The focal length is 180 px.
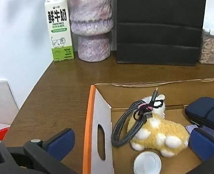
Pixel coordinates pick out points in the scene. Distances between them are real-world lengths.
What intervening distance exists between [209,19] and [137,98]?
0.436m

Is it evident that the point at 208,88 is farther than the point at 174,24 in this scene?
No

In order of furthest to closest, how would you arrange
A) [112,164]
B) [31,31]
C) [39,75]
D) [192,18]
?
[39,75]
[31,31]
[192,18]
[112,164]

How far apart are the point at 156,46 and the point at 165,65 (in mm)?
67

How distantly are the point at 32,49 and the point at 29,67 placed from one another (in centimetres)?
9.2

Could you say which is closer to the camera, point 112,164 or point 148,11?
point 112,164

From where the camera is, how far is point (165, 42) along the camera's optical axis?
507 mm

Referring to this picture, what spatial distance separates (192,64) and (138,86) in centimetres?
28.0

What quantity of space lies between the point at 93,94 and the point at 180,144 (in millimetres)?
172

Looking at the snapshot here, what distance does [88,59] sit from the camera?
579 mm

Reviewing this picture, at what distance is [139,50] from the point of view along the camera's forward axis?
1.747ft

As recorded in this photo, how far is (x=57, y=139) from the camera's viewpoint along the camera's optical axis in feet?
0.386

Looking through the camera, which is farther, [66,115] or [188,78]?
[188,78]

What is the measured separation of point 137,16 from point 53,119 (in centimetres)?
35.0

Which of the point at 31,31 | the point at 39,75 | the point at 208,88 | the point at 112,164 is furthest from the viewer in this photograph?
the point at 39,75

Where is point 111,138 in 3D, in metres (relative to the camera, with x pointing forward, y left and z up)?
(0.304, -0.007, -0.089)

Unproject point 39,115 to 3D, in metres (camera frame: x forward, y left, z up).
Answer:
(0.394, 0.156, -0.065)

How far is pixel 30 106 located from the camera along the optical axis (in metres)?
0.420

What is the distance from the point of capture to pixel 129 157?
0.287m

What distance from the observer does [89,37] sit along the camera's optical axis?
0.535 m

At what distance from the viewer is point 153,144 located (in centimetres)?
27.0

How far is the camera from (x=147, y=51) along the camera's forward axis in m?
0.528

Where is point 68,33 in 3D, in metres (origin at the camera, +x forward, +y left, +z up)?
(0.557, 0.128, 0.170)
